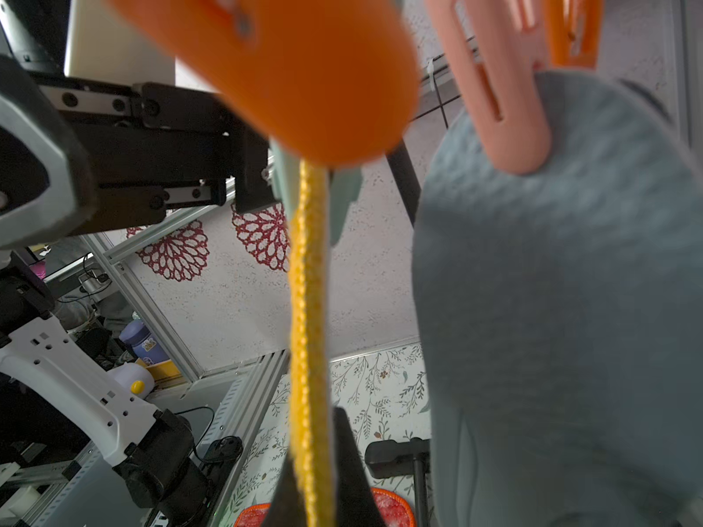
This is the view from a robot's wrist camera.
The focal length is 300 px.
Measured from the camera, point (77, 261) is 0.74 m away.
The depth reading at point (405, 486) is 0.35 m.
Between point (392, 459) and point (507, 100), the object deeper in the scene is point (392, 459).
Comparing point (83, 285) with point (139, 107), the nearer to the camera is point (139, 107).
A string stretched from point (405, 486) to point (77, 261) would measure 0.94 m.
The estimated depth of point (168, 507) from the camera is 0.38 m.
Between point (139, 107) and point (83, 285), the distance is 0.94 m.
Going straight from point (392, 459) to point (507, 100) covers 0.38 m.
